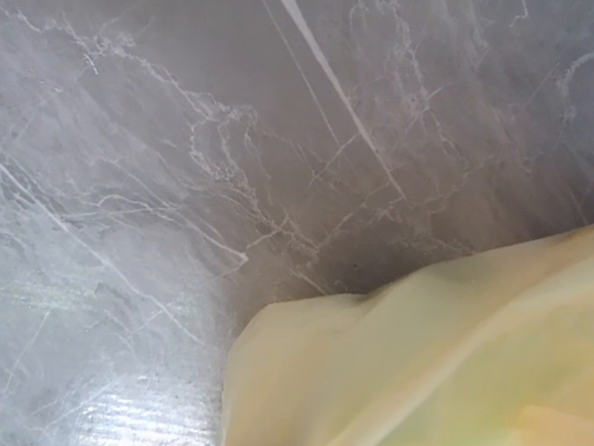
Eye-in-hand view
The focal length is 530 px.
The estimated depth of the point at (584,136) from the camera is 0.235 m.
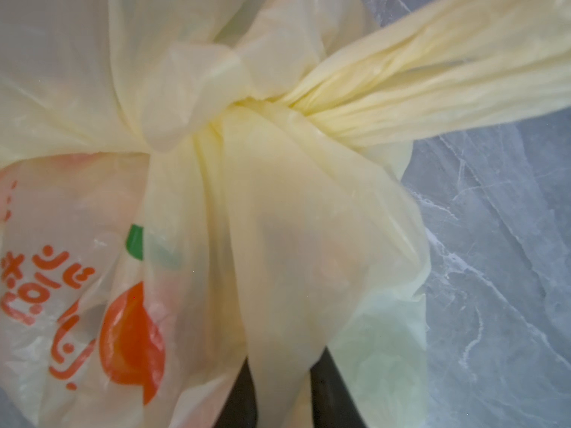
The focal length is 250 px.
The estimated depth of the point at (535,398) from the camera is 0.181 m.
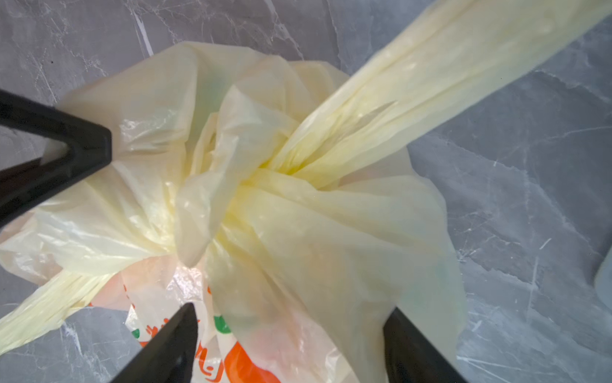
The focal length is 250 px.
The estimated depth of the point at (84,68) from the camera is 0.238 m.
